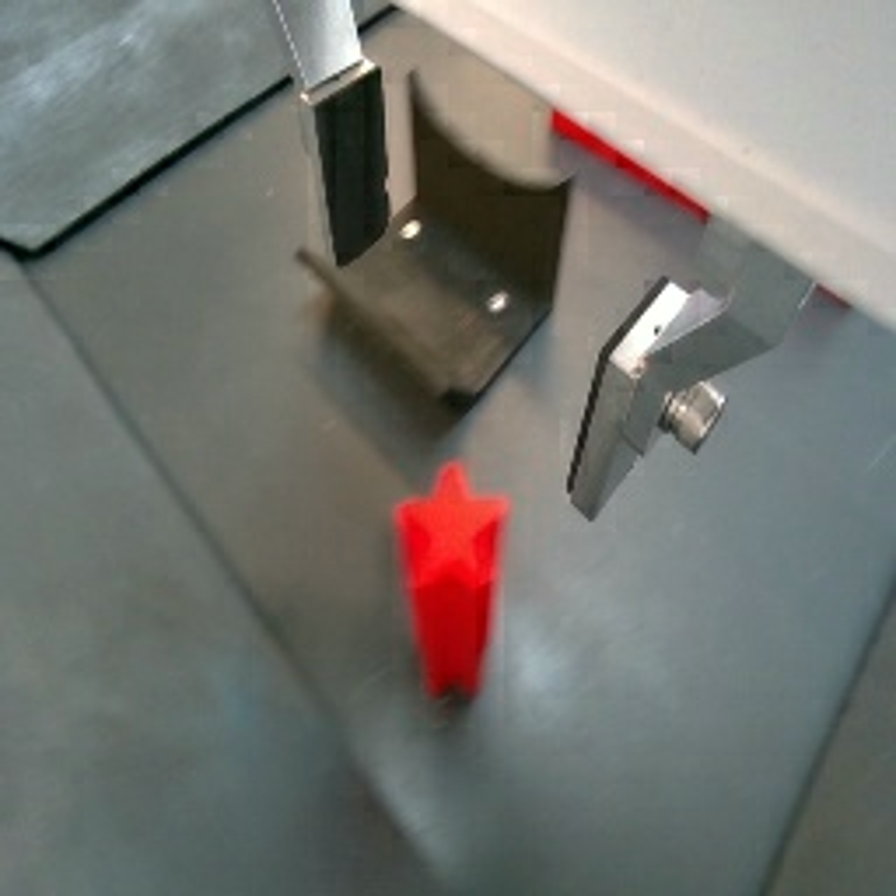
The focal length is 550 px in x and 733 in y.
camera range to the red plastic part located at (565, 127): 16 inches.
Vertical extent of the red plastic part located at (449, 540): 4 inches.
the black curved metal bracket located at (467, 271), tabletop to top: 2 inches.
